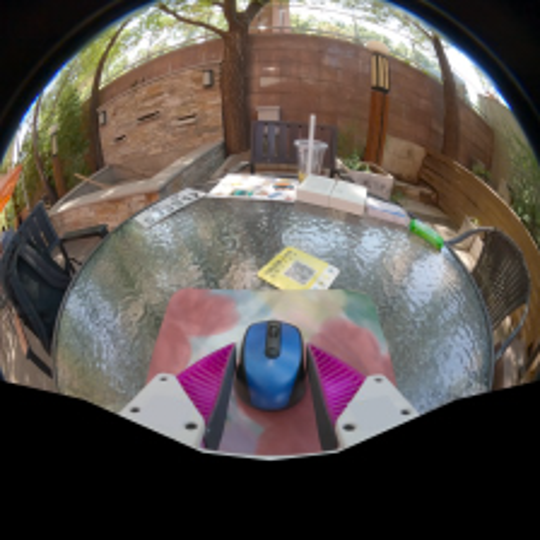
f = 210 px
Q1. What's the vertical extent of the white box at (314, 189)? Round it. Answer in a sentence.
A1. It's 0.03m tall.

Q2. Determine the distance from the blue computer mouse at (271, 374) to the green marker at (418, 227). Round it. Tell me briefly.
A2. Approximately 0.42m.

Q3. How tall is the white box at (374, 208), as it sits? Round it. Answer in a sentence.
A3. I'd say 0.02m.

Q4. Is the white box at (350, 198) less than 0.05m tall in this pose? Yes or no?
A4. Yes.

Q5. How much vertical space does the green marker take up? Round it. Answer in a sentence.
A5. I'd say 0.02m.

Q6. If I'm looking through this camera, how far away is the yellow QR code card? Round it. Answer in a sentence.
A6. The camera is 0.29m from the yellow QR code card.

